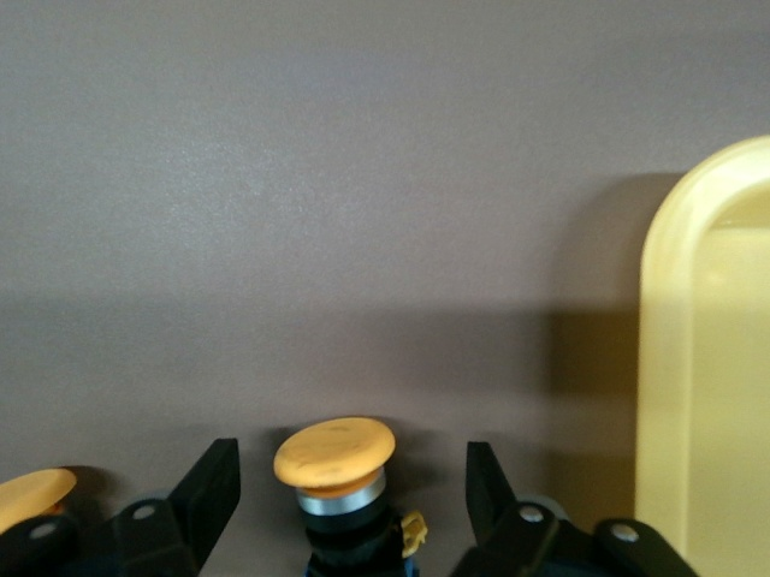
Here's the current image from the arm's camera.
Check whether the black-bodied button seen at (x=339, y=482) sits less than 2 inches away from the jaw tips. Yes or no?
Answer:
yes
